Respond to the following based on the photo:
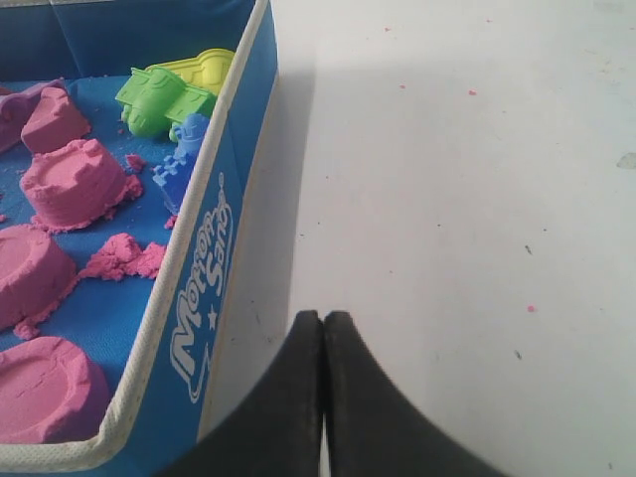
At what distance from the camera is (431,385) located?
244 mm

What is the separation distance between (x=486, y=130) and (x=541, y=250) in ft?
0.425

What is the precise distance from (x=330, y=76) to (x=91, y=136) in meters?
0.225

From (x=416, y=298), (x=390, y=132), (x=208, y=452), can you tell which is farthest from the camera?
(x=390, y=132)

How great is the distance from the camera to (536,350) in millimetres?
252

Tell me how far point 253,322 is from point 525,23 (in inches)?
17.73

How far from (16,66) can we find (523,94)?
47.7 centimetres

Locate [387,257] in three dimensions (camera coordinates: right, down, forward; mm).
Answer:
(44, 26, 305)

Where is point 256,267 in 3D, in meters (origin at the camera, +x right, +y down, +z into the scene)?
(-0.038, 0.032, 0.308)

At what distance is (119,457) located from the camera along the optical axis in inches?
6.08

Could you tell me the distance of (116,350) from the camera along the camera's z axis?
280 millimetres

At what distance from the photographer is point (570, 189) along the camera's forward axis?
1.105 ft

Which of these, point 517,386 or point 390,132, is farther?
point 390,132

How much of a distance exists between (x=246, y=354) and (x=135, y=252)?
112 mm

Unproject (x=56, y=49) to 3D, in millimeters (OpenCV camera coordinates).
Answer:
(-246, -158, 467)

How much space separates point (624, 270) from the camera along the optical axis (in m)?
0.283

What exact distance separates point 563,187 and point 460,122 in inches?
3.96

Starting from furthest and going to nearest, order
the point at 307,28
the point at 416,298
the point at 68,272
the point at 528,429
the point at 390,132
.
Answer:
the point at 307,28 → the point at 390,132 → the point at 68,272 → the point at 416,298 → the point at 528,429

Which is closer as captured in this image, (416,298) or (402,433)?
(402,433)

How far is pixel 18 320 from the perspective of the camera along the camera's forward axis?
0.292 meters

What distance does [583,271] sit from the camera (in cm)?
28.5

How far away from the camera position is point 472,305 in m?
0.275

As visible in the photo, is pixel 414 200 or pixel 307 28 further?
pixel 307 28
